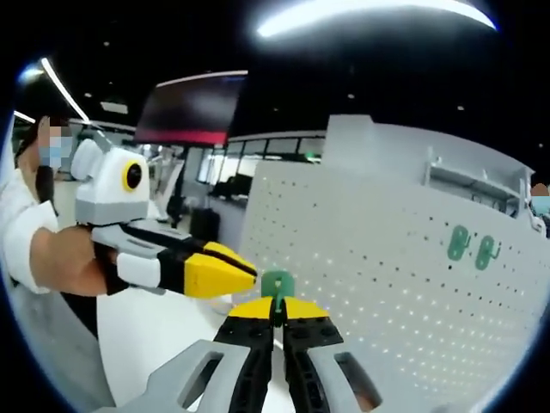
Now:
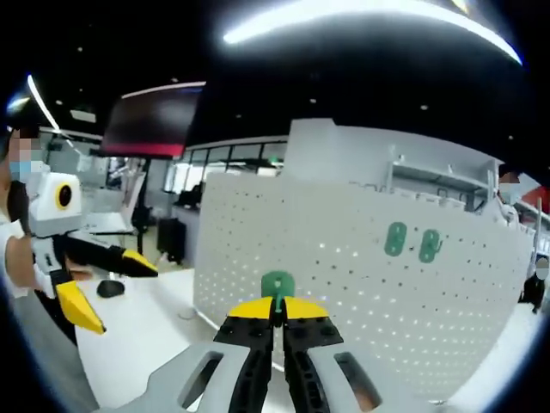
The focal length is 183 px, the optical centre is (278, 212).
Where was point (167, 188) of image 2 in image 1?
[201, 178]
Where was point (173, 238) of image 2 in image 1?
[205, 228]
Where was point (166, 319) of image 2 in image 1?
[199, 314]
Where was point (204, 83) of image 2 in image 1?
[246, 72]
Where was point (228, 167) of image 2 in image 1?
[264, 160]
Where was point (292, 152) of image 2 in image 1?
[330, 148]
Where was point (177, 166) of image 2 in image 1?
[211, 157]
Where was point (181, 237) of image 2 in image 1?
[215, 226]
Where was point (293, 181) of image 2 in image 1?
[360, 175]
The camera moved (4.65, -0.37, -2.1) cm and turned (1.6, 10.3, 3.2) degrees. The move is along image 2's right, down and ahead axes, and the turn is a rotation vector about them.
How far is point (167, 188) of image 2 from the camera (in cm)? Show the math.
In image 1: (201, 178)
Lens distortion: too large to triangulate
Depth ≈ 460.7 cm
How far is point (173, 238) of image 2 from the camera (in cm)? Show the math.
In image 1: (205, 228)
Lens distortion: too large to triangulate
Depth ≈ 226.0 cm
